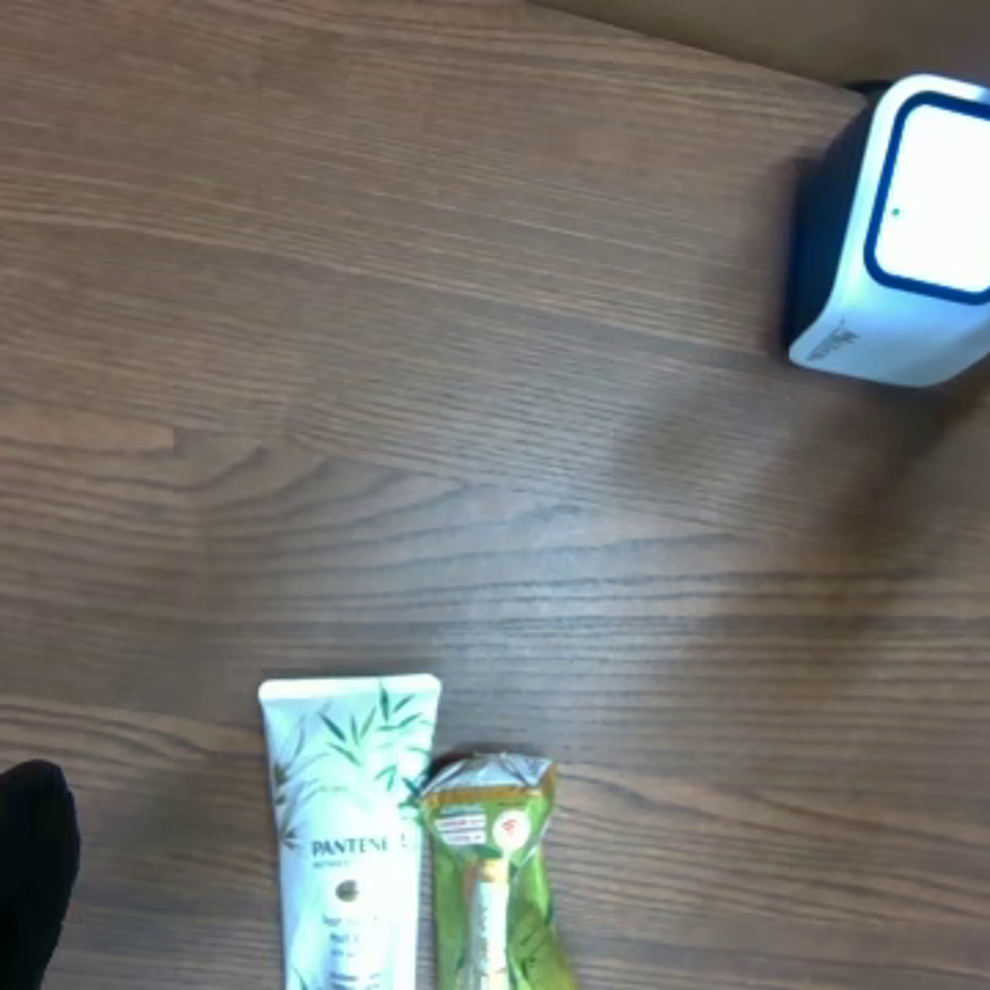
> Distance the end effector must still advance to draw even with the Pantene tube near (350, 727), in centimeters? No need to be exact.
23 cm.
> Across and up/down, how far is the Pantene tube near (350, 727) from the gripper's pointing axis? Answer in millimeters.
Go 76 mm to the left and 181 mm down.
